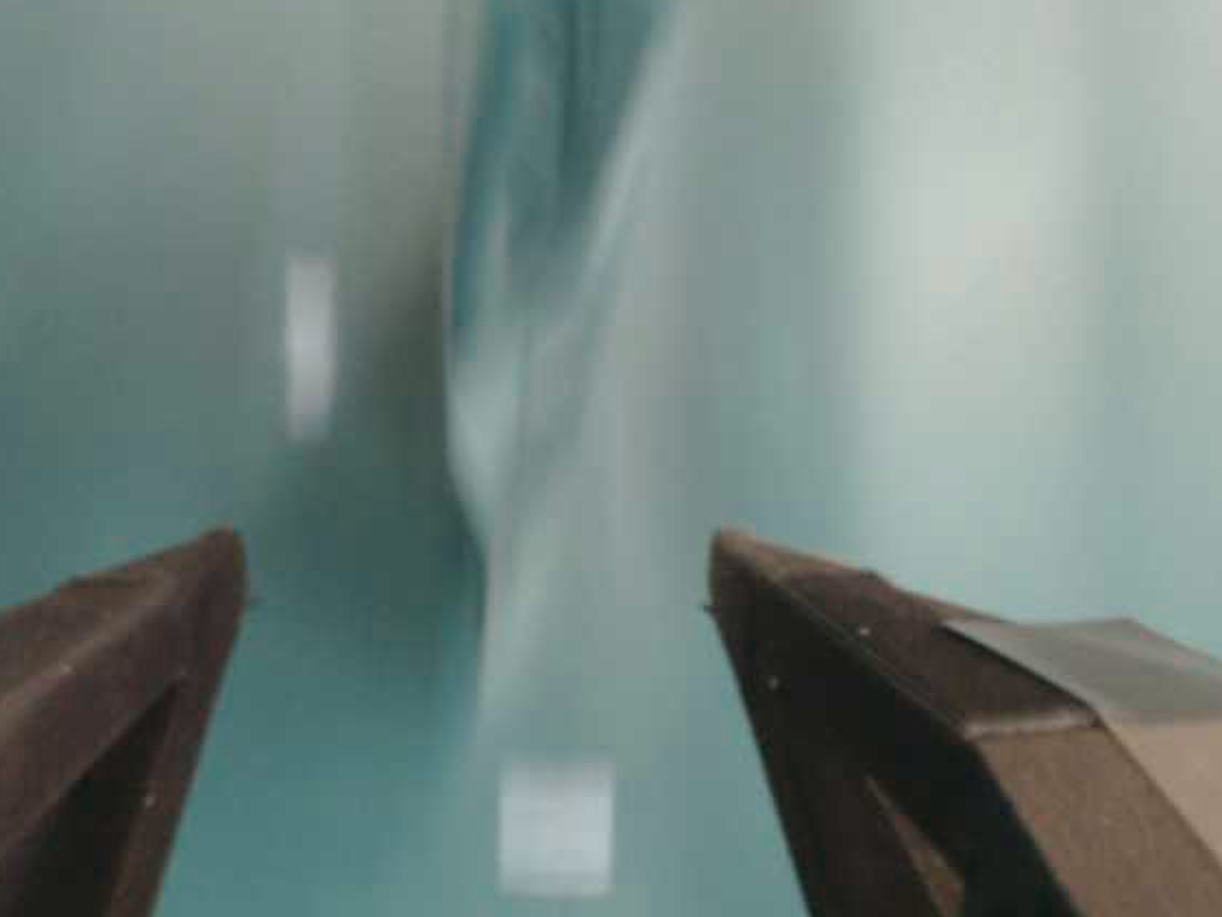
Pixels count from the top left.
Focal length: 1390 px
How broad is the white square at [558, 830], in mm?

About 19 millimeters across.

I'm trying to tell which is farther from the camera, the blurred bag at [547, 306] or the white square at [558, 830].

Probably the blurred bag.

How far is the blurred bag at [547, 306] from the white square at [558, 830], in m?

Best guess: 0.099 meters.

